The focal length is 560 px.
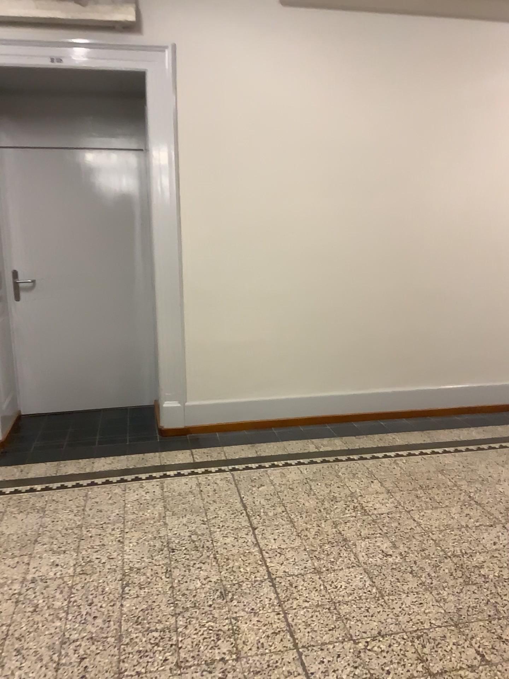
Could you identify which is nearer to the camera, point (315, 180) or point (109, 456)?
point (109, 456)

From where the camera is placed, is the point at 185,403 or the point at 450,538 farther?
the point at 185,403

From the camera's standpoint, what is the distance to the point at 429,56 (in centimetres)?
382

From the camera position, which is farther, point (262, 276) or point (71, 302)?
point (71, 302)

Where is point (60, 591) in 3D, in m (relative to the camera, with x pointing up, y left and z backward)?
(-1.04, 0.77, -2.26)

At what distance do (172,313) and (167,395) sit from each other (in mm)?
574

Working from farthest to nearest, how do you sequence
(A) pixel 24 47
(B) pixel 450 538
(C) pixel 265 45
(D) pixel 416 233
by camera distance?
1. (D) pixel 416 233
2. (C) pixel 265 45
3. (A) pixel 24 47
4. (B) pixel 450 538

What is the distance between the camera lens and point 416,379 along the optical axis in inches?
169

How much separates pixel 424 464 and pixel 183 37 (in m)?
3.00

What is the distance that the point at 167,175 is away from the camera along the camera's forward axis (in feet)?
11.9

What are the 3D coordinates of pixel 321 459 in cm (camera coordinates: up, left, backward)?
(-79, -42, -349)

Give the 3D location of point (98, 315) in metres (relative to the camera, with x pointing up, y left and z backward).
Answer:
(0.13, 1.20, -4.34)

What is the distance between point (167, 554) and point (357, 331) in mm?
2209

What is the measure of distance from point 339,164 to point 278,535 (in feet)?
8.06

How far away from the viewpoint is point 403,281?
4.11 m

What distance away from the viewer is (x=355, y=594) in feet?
7.32

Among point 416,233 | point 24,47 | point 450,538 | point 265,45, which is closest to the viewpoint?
point 450,538

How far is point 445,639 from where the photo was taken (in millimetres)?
2000

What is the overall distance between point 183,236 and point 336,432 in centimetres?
170

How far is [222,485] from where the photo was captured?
3.15 meters

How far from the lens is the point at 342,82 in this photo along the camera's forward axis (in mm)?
3727

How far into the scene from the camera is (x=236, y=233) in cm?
379

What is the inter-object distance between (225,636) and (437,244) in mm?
3068
